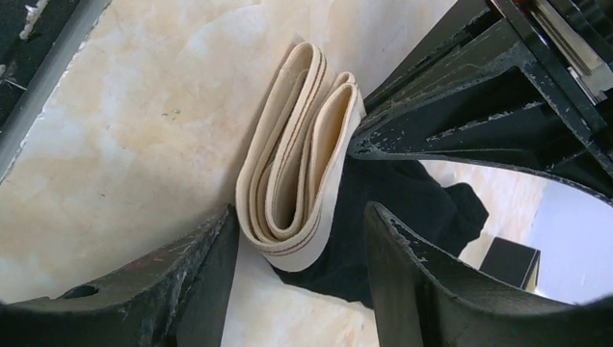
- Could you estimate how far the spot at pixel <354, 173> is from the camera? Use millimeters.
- about 197 mm
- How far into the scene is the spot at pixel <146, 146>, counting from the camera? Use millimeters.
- about 121 mm
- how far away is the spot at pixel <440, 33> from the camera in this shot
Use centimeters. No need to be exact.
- about 16 cm
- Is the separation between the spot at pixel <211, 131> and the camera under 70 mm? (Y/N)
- N
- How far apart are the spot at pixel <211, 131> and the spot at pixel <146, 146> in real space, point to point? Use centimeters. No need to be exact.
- about 2 cm
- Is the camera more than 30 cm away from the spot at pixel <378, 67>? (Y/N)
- N
